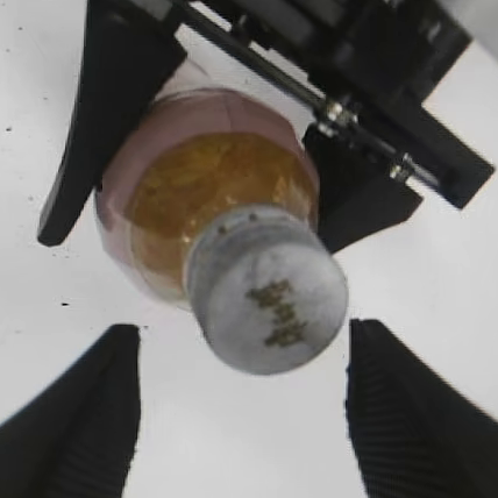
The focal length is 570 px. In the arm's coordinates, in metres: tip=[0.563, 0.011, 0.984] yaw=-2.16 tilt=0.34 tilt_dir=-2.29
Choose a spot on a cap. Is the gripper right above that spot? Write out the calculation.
Cap: at (269, 297)
Where the gripper would land: (108, 123)
Offset right in the picture ~ -0.001 m
Offset up in the picture ~ 0.026 m (as if seen from straight overhead; perspective puts the point's pixel below the landing spot)
Picture right, in the arm's axes = (cos(yaw), sin(yaw)) = (cos(-2.16), sin(-2.16)) = (-0.556, -0.831)
Picture up, in the arm's axes = (-sin(yaw), cos(yaw)) = (0.831, -0.556)
Move = offset right * picture right + offset up * picture up = -0.001 * (-0.556, -0.831) + 0.026 * (0.831, -0.556) = (0.022, -0.014) m
Target = tip + move = (0.563, 0.011) + (0.022, -0.014) = (0.585, -0.003) m
Distance to move = sqrt(0.022**2 + (-0.014)**2) = 0.026 m
Lined up (within 0.02 m)? 0.026 >= 0.02, so no
